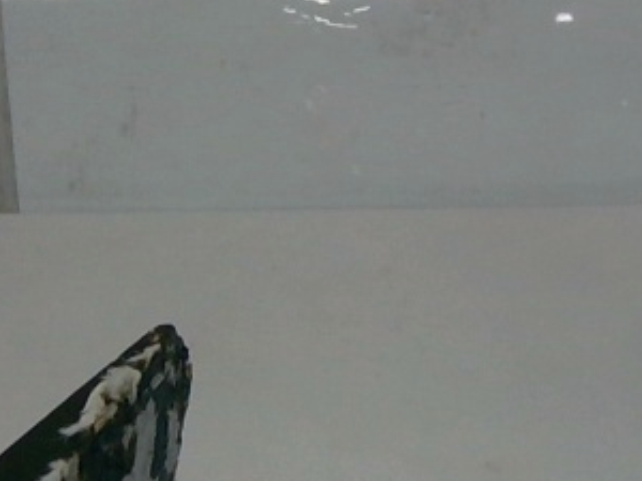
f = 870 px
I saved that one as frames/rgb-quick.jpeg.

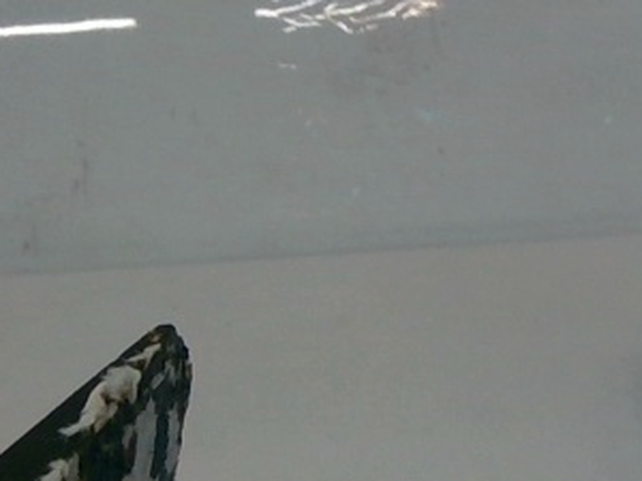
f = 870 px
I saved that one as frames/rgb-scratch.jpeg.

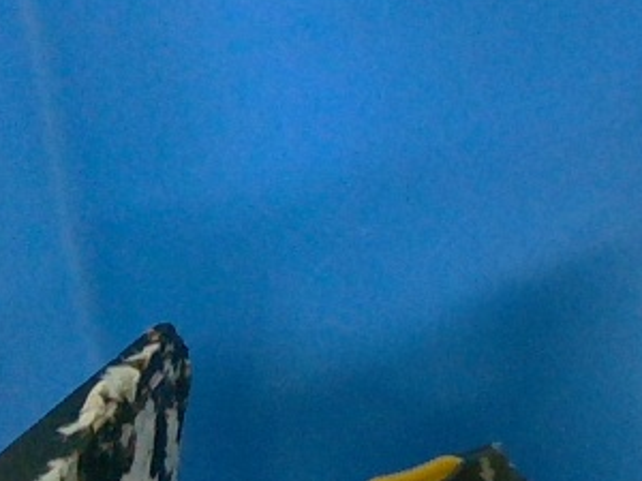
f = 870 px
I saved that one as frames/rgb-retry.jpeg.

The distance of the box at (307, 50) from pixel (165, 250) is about 4.2 cm.
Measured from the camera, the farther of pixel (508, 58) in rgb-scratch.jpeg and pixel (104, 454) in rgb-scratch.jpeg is pixel (508, 58) in rgb-scratch.jpeg.
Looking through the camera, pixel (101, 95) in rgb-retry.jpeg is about 15.7 cm away.
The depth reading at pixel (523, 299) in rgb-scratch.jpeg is 55.2 cm.
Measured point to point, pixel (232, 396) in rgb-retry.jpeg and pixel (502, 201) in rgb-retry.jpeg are 5.5 cm apart.
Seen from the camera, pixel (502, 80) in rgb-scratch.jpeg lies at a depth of 60.2 cm.
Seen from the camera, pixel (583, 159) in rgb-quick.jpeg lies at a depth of 63.4 cm.
